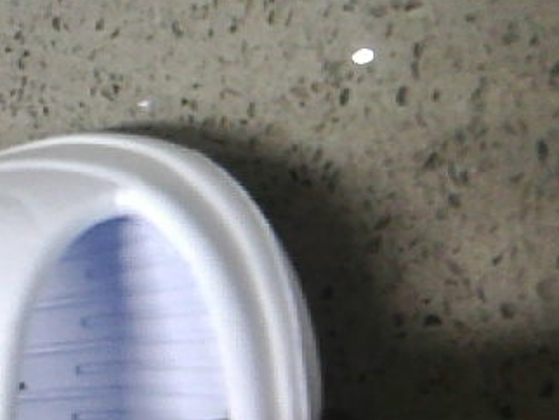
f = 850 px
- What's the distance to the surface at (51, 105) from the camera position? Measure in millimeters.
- 183 mm
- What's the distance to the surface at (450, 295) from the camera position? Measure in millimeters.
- 134 mm
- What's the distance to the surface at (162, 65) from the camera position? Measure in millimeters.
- 169 mm
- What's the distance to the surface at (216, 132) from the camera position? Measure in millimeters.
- 161 mm
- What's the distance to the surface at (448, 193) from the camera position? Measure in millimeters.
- 137 mm
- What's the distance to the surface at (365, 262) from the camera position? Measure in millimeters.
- 142 mm
